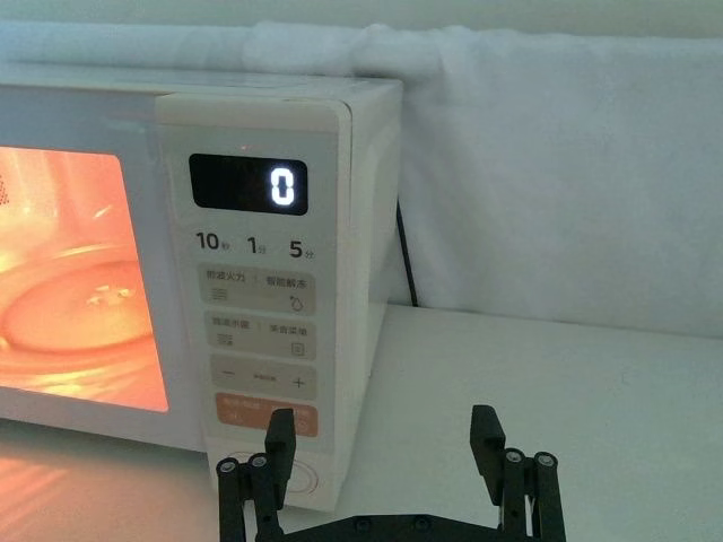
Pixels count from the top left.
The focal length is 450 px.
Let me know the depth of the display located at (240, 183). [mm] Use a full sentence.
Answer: The distance between the lens and the display located at (240, 183) is 190 mm.
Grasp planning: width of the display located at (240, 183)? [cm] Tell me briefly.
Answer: Edge to edge, the display located at (240, 183) spans 2.3 cm.
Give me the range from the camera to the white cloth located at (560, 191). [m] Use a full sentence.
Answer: From where the picture was taken, the white cloth located at (560, 191) is about 0.446 m away.
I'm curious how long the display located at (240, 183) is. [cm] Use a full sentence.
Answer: Lengthwise, the display located at (240, 183) comes in at around 5.2 cm.
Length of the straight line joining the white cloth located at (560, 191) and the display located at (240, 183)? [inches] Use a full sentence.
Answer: In the real scene, the white cloth located at (560, 191) and the display located at (240, 183) are separated by 14.3 in, point to point.
